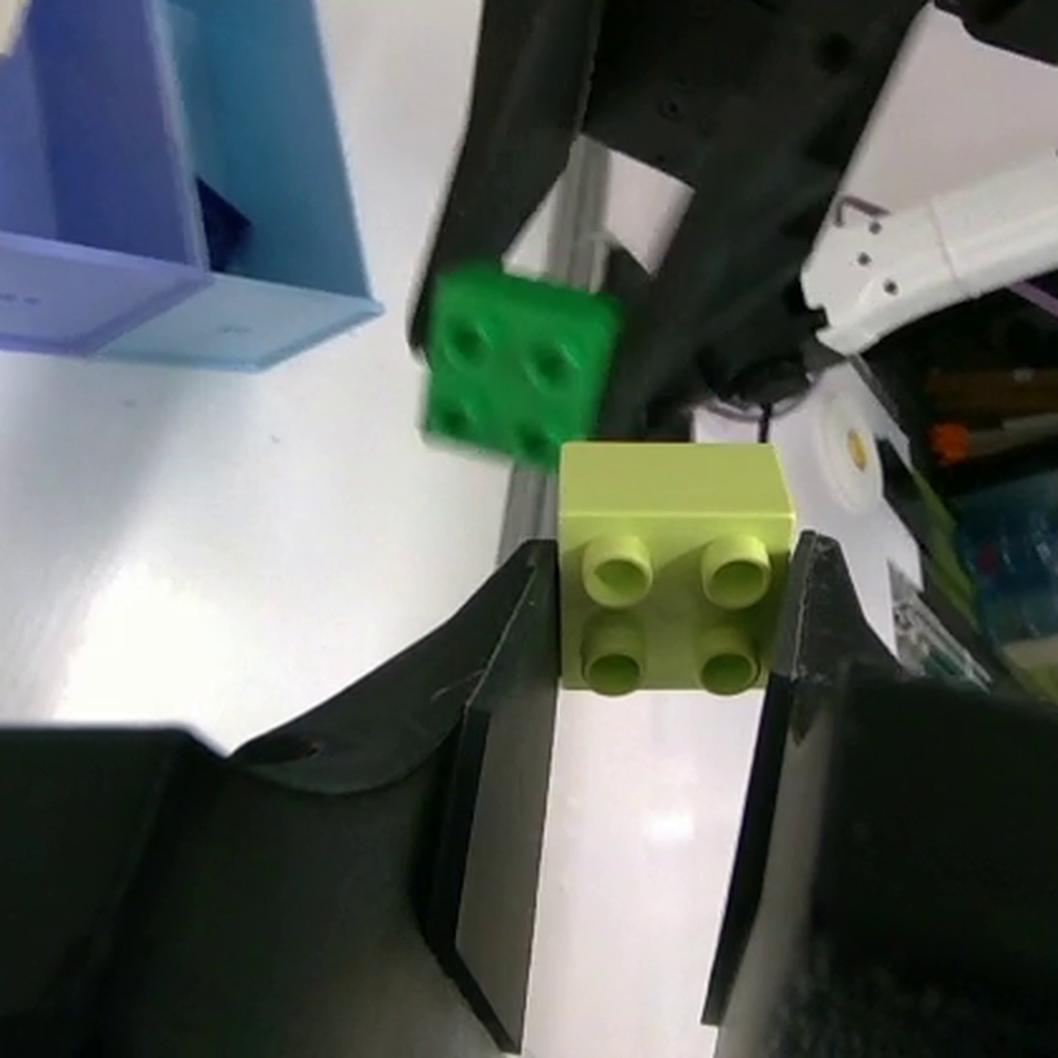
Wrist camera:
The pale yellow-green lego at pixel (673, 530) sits 132 millimetres from the camera.
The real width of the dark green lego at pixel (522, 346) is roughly 33 millimetres.
